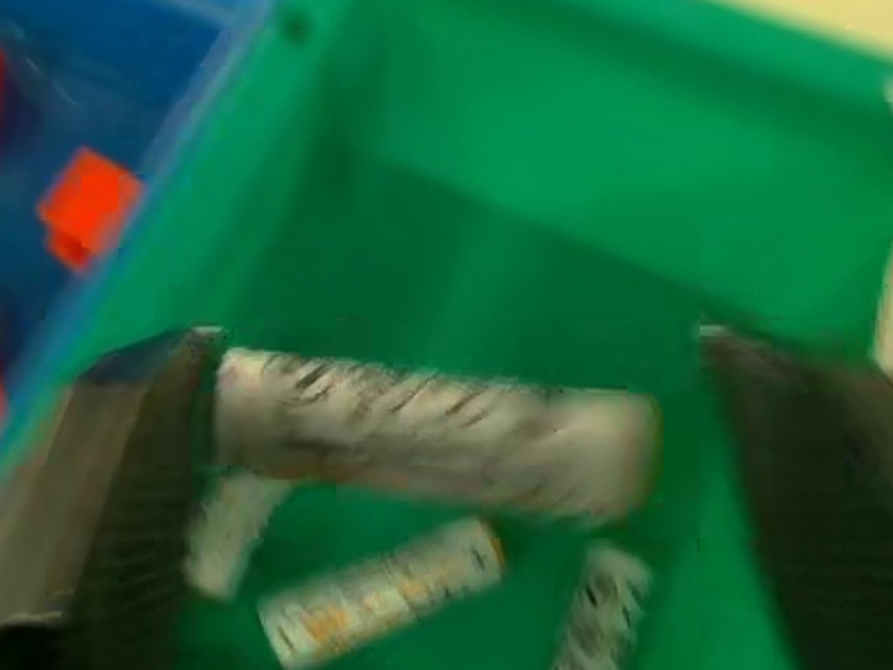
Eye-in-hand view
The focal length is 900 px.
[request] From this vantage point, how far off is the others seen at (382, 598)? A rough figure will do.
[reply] ~18 cm
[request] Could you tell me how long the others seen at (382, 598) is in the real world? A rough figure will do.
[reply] ~5 cm
